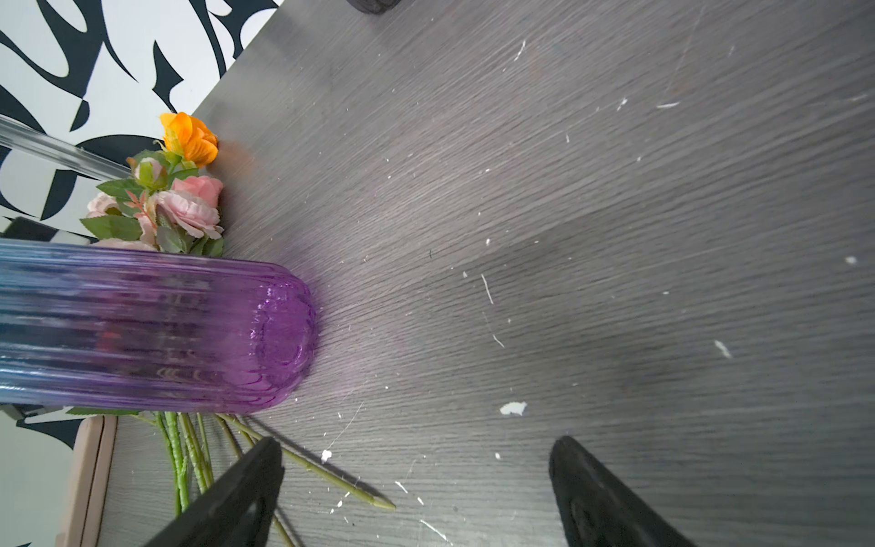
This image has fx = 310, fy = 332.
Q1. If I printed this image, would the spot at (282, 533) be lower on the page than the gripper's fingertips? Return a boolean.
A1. True.

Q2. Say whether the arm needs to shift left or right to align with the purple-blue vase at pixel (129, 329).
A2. Left.

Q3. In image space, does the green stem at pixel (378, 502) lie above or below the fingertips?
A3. Below.

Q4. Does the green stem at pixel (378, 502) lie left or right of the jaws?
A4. Left.

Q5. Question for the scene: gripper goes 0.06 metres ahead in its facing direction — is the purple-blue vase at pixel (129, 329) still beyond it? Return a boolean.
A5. True

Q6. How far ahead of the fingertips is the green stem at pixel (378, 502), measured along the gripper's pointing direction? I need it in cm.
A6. 4.2 centimetres.

